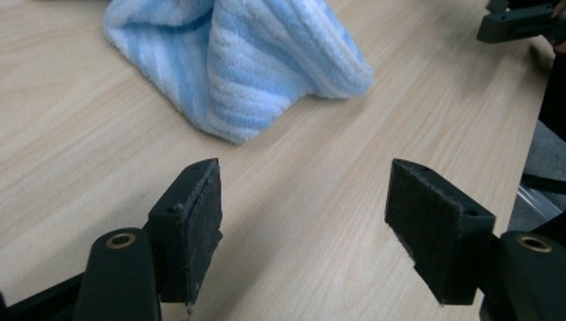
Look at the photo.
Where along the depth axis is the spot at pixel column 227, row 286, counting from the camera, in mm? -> 131 mm
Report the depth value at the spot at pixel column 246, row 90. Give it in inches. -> 5.6 in
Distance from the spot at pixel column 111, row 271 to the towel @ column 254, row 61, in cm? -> 10.9 cm
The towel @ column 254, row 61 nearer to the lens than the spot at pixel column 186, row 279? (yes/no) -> No
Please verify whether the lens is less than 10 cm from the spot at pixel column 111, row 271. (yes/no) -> Yes
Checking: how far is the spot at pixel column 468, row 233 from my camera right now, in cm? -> 6.9 cm
